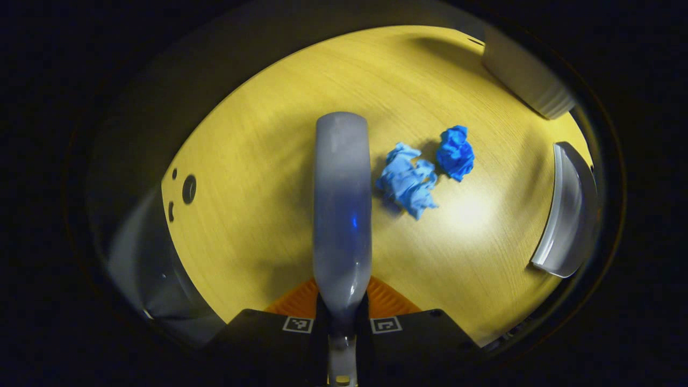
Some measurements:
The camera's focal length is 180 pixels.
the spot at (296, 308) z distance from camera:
8.2 cm.
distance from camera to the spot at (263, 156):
16.6 cm.
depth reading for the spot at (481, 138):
12.6 cm.
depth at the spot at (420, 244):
13.3 cm.
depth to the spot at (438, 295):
12.3 cm.
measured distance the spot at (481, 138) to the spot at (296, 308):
23.0 cm.
